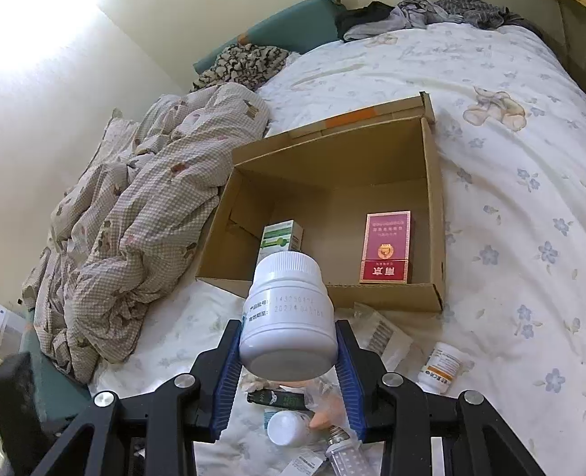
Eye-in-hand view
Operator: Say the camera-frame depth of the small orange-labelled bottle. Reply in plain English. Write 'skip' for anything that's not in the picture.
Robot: The small orange-labelled bottle appears at a camera distance of 197 mm.
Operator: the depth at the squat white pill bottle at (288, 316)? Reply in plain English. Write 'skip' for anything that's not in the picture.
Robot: The squat white pill bottle at (288, 316) sits 99 mm from the camera.
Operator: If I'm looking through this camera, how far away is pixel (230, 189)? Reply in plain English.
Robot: Seen from the camera, pixel (230, 189) lies at a depth of 397 mm.
